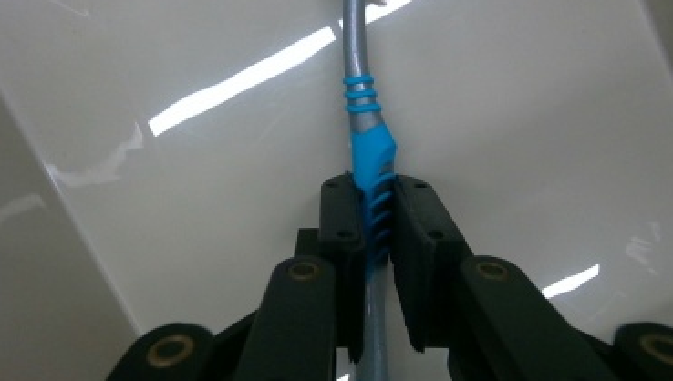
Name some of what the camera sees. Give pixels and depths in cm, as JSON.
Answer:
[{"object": "toothbrush", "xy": [369, 126], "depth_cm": 8.1}]

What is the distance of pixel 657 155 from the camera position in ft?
0.369

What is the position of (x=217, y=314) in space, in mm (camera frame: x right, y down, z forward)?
(-37, 39, 124)

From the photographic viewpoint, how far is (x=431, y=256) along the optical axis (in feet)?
0.235

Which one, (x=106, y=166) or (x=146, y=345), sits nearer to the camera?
(x=146, y=345)

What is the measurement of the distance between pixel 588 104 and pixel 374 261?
0.255ft

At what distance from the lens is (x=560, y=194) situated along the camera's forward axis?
11.5 cm

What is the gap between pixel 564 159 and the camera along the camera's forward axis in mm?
114

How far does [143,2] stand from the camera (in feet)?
0.370

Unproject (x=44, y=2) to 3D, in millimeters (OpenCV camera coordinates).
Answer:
(-85, -55, 114)

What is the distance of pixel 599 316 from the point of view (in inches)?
4.71

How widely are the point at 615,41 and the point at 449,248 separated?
0.086 meters

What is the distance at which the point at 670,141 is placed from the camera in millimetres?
111

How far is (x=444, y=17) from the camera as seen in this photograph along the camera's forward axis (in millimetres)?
110

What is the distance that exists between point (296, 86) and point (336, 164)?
1.01 inches

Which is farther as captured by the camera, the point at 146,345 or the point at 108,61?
the point at 108,61
